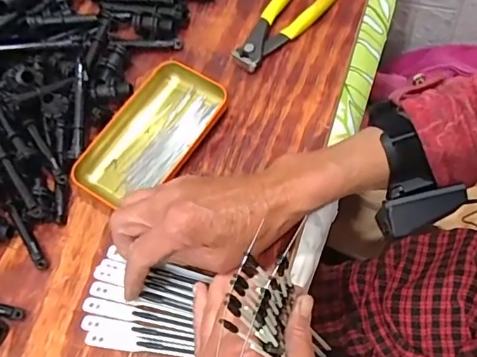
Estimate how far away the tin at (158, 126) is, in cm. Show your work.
Edge pixels: (203, 74), (98, 201)
Physical size ≈ 14.5 cm
Size in the image = √((203 − 98)² + (201 − 74)²) = 165 px
Focal length ≈ 490 px
Distance = focal length × physical size / size in the image = 490 × 14.5 / 165 = 43.1 cm
